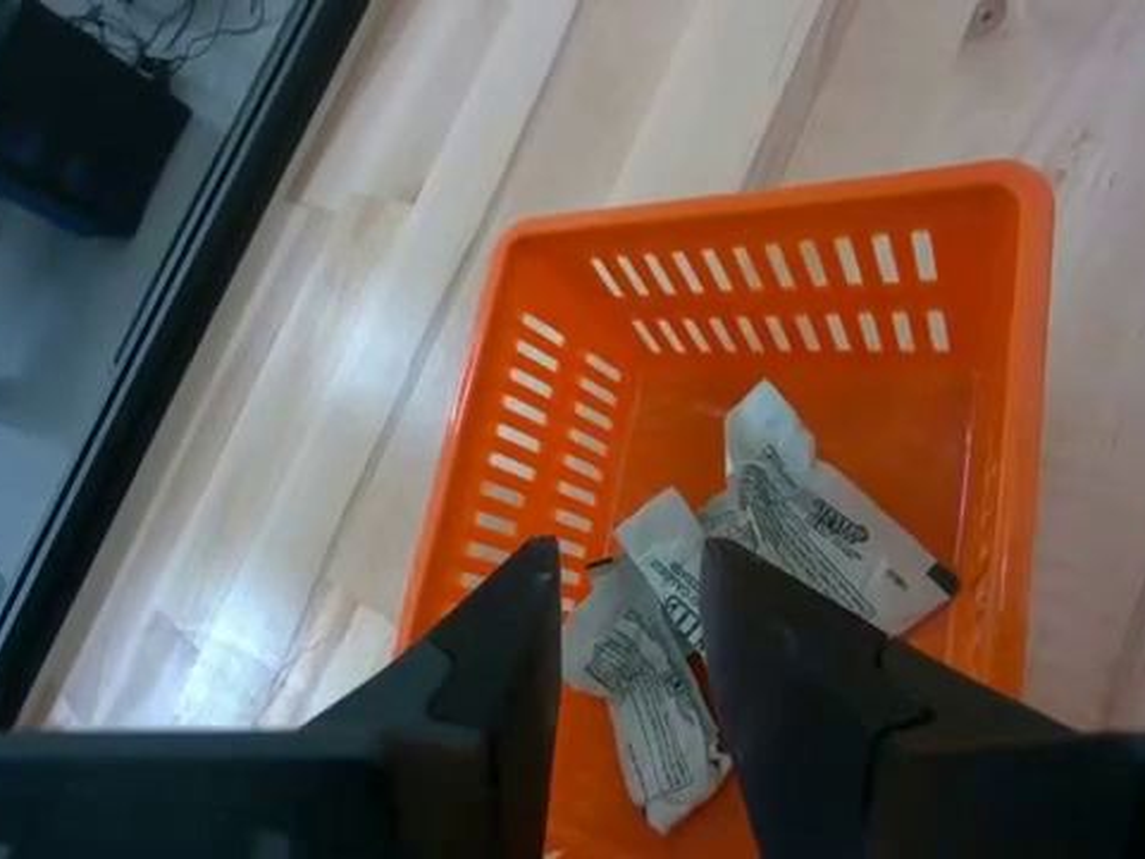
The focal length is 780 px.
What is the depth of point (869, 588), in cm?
15.7
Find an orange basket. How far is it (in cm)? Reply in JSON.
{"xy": [855, 289], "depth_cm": 16.0}
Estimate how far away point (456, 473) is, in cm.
17.0
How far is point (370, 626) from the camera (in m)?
0.24
